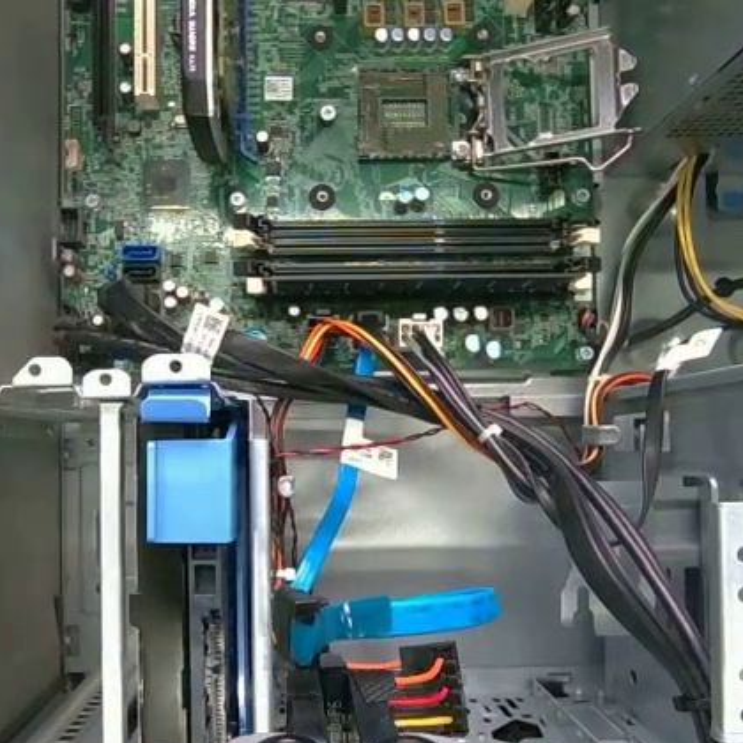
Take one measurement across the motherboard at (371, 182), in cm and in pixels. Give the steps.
True size ≈ 24.3 cm
Edge pixels: (63, 174), (595, 188)
Apparent size = sqrt((595 - 63)^2 + (188 - 174)^2) = 532 px
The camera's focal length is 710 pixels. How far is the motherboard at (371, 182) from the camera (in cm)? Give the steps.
Depth = focal length * true size / apparent size = 710 * 24.3 / 532 = 32.4 cm
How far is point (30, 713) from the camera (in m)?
0.274
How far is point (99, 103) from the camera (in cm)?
31.2
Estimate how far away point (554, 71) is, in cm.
31.9
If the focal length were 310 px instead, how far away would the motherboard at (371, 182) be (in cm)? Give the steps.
Depth = focal length * true size / apparent size = 310 * 24.3 / 532 = 14.2 cm
